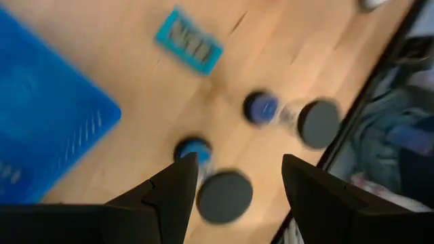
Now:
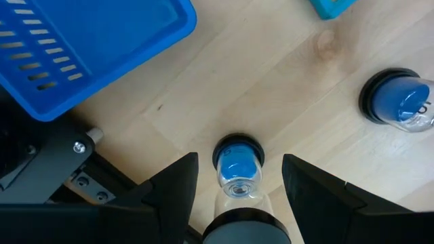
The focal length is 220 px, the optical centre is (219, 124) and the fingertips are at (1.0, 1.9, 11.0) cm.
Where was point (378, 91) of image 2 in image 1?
[251, 106]
